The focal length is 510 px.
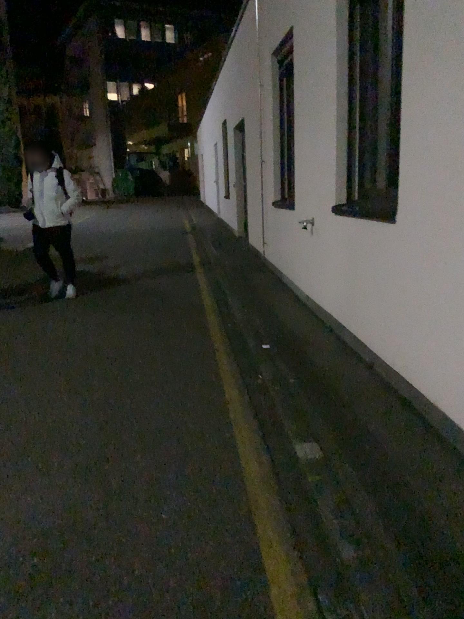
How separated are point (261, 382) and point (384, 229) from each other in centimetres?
126

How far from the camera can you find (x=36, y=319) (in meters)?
4.98

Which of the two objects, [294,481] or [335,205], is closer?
[294,481]

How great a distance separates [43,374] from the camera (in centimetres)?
362

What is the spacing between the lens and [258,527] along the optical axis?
6.64 feet

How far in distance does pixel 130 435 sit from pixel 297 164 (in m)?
3.05

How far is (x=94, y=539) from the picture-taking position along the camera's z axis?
199 cm

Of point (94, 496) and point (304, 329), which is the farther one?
point (304, 329)

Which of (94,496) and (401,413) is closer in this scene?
(94,496)

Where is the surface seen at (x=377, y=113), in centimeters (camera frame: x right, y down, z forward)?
(102, -132, 358)

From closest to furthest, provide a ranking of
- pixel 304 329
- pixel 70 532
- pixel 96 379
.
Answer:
pixel 70 532, pixel 96 379, pixel 304 329

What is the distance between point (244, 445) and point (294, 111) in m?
3.29

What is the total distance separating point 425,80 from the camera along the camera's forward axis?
246 centimetres

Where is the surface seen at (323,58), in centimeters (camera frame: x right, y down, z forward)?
(74, -194, 409)

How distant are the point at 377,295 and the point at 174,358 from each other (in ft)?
5.17

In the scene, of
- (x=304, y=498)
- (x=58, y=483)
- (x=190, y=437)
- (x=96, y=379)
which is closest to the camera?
(x=304, y=498)

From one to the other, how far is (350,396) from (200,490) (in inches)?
46.7

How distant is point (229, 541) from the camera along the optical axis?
77.2 inches

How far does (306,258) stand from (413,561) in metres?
3.35

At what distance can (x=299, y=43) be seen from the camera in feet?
14.7

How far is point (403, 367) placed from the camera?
2941mm

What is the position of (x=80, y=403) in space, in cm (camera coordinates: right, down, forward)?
(-94, 63, 318)

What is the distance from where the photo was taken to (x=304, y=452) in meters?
2.53
